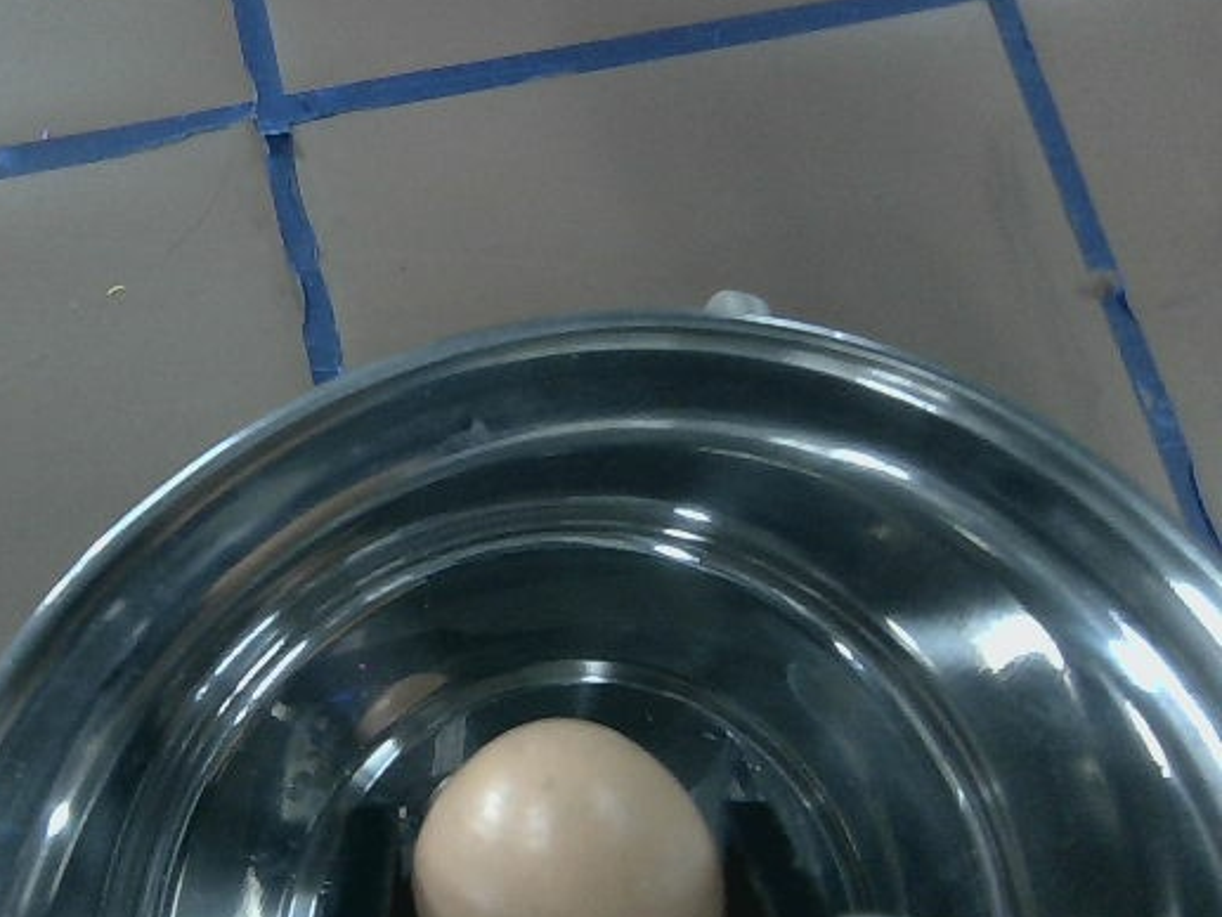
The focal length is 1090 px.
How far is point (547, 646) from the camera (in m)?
0.239
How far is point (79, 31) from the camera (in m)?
0.328
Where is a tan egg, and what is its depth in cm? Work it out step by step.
Location: (568, 875)
Edge pixels: (414, 880), (722, 880)
Span in the image = 722 − 414 = 308 px
Physical span ≈ 3.8 cm
Distance = focal length × physical span / span in the image = 1090 × 3.8 / 308 = 13.4 cm
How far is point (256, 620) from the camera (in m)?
0.200
